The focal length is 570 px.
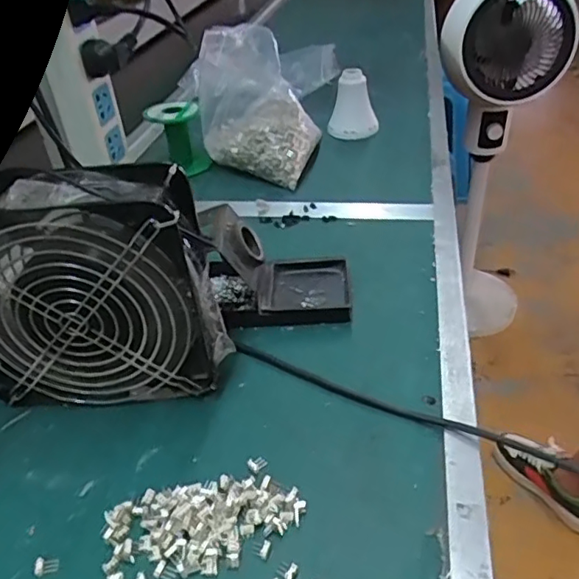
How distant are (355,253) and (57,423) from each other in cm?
27.1

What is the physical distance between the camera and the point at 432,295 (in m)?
0.451

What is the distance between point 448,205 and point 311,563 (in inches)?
14.66

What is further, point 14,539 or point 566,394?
point 566,394

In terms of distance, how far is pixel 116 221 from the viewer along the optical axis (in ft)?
1.006

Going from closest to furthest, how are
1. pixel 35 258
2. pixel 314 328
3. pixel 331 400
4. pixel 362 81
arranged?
pixel 35 258, pixel 331 400, pixel 314 328, pixel 362 81

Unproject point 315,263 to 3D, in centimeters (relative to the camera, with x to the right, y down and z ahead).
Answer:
(2.2, -2.2, 48.2)

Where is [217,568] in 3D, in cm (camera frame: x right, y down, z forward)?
(-3.7, 14.2, 29.0)

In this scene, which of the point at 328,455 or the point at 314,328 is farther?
the point at 314,328

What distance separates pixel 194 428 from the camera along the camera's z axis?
365 millimetres

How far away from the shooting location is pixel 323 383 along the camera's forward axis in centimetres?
38.6

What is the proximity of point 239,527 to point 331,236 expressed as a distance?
0.298 meters

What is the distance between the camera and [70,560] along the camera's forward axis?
0.979 feet

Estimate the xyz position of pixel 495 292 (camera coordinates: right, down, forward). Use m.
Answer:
(0.572, 0.007, 1.582)

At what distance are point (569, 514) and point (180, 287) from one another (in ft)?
3.422

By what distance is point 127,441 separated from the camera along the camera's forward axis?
0.361 m

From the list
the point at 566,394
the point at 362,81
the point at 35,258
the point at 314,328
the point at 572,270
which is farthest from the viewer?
the point at 572,270

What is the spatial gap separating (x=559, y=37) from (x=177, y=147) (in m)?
0.832

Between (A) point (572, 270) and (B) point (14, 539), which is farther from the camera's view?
(A) point (572, 270)

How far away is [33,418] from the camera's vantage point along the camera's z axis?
0.383 metres

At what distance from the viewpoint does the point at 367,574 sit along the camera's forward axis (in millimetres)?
285

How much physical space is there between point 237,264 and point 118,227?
0.122m

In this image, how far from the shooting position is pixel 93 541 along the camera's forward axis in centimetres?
30.6
